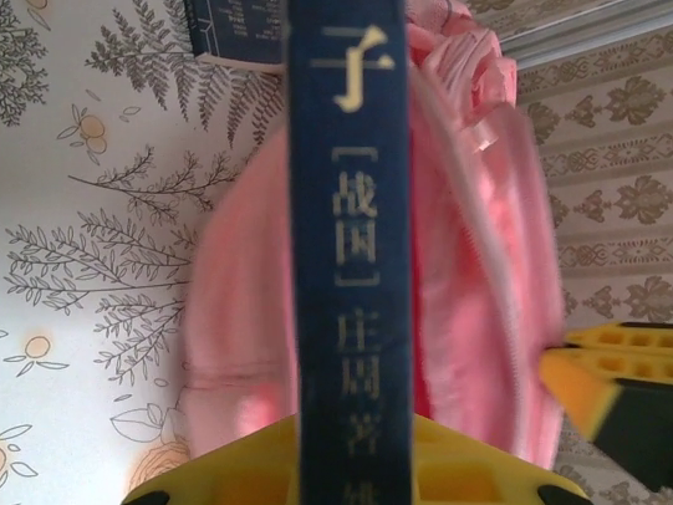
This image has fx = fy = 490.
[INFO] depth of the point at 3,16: 7 inches
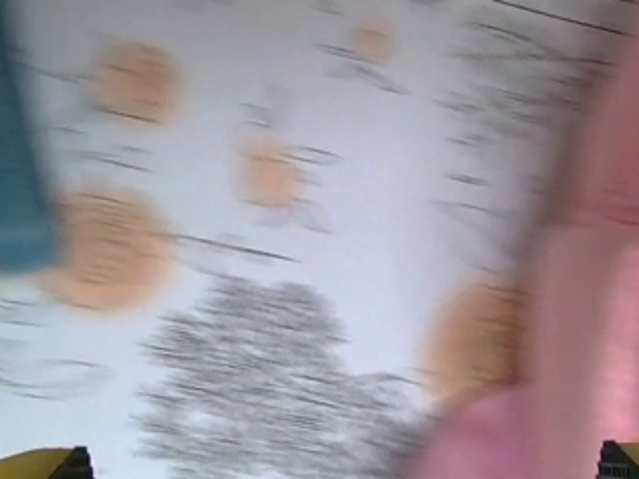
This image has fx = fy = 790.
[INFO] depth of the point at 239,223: 8 inches
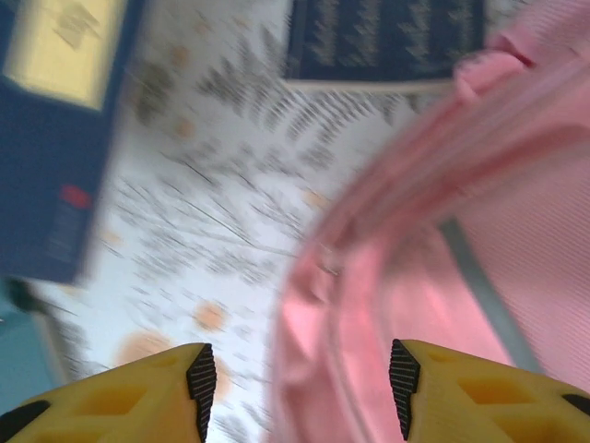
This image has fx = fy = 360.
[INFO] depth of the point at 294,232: 9 inches
